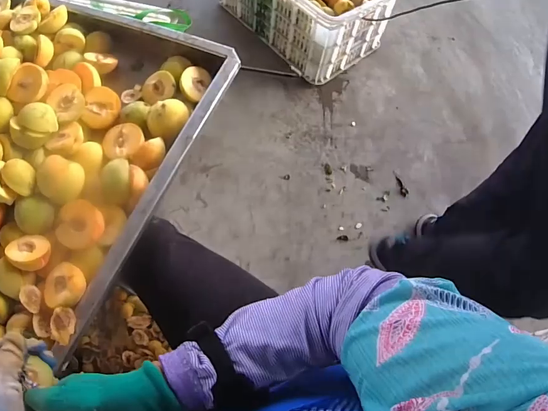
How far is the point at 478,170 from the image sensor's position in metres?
1.116

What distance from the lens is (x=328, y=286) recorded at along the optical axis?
0.352m

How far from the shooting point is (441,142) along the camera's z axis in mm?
1101

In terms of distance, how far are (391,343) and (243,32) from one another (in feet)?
3.829

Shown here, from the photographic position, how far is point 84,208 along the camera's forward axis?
0.446 meters

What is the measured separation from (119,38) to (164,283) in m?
0.428

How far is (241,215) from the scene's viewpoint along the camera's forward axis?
37.40 inches

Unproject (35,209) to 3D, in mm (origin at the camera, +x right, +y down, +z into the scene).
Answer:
(-306, 14, 433)

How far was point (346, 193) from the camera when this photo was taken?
1.007 meters

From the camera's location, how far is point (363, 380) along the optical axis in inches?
10.23

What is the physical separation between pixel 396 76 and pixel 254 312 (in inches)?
41.41

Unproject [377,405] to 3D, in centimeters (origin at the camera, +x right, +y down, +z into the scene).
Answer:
(7.5, 13.5, 22.9)

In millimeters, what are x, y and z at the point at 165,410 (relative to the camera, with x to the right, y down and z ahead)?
(-85, 185, 298)

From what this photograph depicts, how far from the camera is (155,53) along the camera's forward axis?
23.32 inches

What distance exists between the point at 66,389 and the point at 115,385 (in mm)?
47

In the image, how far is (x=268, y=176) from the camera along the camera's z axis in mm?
996
